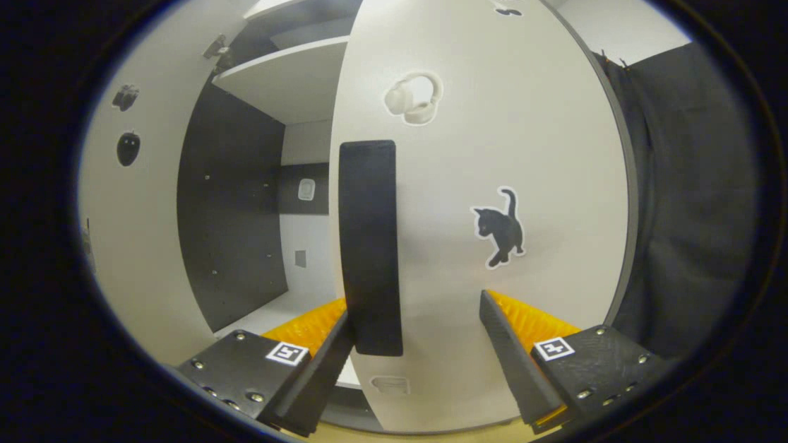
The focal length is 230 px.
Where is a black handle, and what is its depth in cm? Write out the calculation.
Position in the image: (369, 246)
Opposite edges: (340, 250), (398, 248)
Size in the image = √((398 - 340)² + (250 - 248)²) = 58 px
Real size ≈ 2.9 cm
Depth = focal length · real size / size in the image = 230 · 2.9 / 58 = 11.5 cm
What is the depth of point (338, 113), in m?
0.142
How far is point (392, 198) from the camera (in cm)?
10.7
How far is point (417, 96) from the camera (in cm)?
14.2
